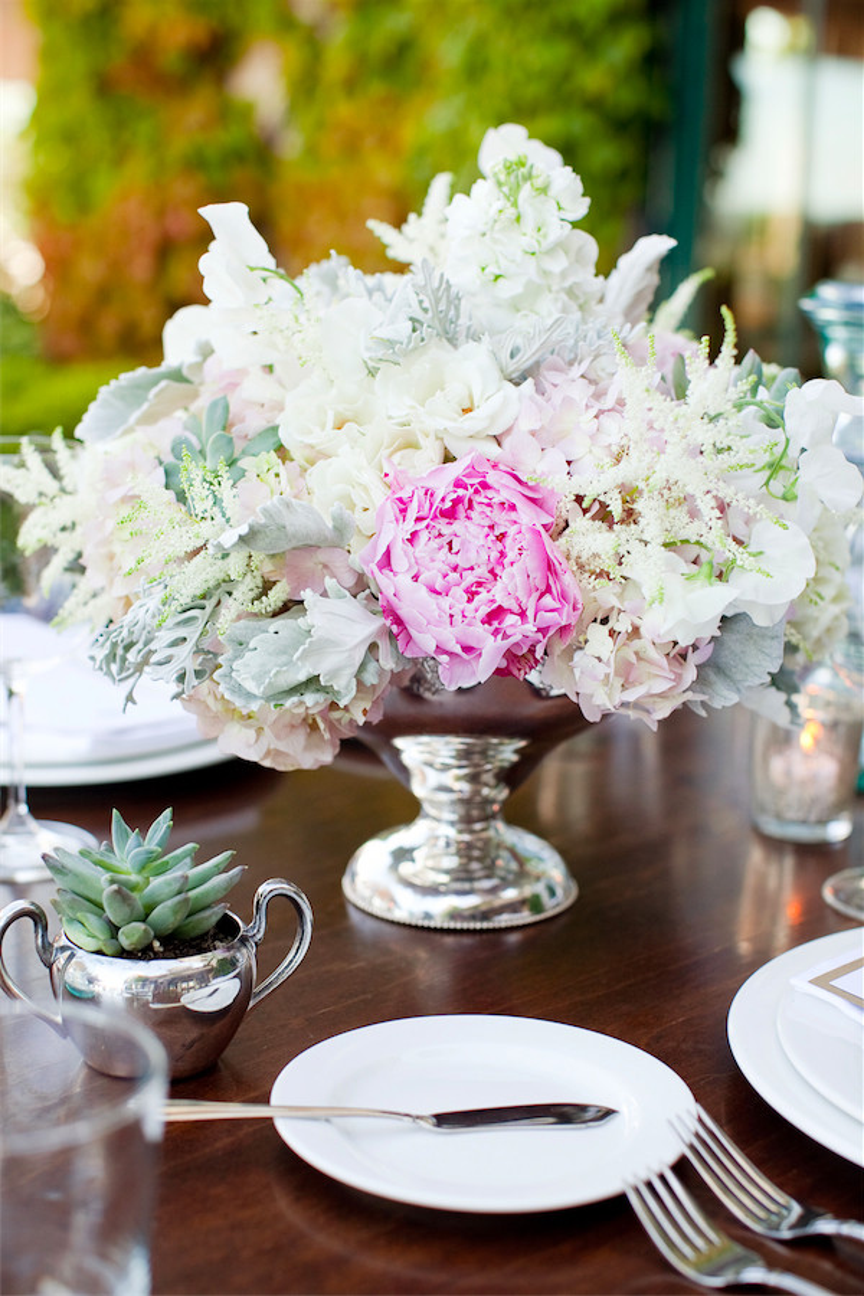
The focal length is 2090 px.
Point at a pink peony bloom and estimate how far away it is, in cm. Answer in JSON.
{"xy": [473, 572], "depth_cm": 95.0}
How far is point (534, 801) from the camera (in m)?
1.307
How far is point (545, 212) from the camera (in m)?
1.039
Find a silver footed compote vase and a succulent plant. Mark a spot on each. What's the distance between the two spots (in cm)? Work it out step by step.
Silver footed compote vase: at (464, 807), depth ≈ 112.3 cm
Succulent plant: at (138, 889), depth ≈ 89.2 cm
Offset in the image plane ≈ 14.4 cm
Depth offset = 112.3 - 89.2 = 23.1 cm
Straight-line distance = sqrt(offset in the image plane^2 + depth offset^2) = sqrt(14.4^2 + 23.1^2) = 27.2 cm
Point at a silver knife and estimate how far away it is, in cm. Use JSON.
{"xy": [428, 1121], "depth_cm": 85.0}
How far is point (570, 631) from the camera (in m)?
0.980
